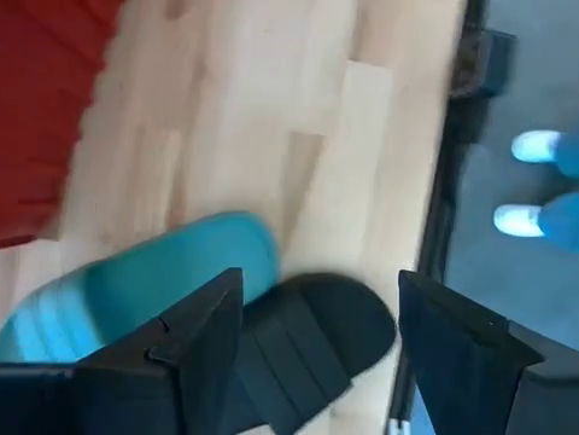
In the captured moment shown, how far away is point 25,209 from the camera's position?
0.978 ft

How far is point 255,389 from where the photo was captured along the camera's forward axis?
0.316 metres

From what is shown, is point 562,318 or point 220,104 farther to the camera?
point 562,318

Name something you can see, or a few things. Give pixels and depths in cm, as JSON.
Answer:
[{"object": "black slide", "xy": [313, 344], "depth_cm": 31.1}]

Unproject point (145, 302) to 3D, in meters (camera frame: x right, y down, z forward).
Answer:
(-0.118, 0.069, 0.318)

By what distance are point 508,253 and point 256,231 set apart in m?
1.164

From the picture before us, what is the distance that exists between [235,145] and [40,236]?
7.36 inches

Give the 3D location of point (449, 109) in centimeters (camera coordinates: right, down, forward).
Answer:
(14.5, -9.8, 35.4)

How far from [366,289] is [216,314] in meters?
0.276

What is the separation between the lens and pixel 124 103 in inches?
13.46

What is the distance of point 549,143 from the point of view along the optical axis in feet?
3.631

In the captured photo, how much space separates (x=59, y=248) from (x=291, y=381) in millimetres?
231

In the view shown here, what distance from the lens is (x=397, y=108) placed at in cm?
35.6

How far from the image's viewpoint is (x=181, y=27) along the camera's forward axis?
344 mm

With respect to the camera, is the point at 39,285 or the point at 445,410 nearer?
the point at 445,410

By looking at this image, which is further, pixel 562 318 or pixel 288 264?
pixel 562 318

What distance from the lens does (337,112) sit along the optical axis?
13.93 inches

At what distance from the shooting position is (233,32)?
346mm
